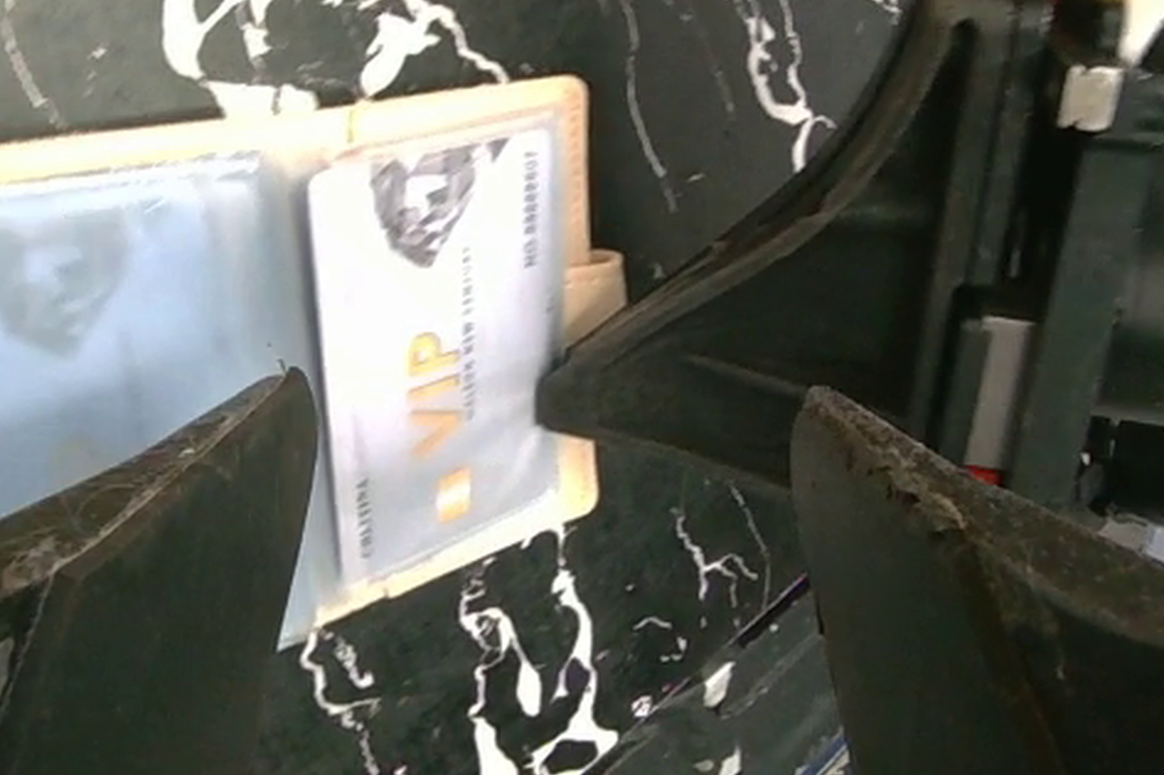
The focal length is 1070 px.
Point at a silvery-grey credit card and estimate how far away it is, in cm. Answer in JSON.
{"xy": [439, 257], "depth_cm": 21.0}
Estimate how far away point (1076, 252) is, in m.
0.165
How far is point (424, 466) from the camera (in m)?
0.216
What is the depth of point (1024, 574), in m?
0.081
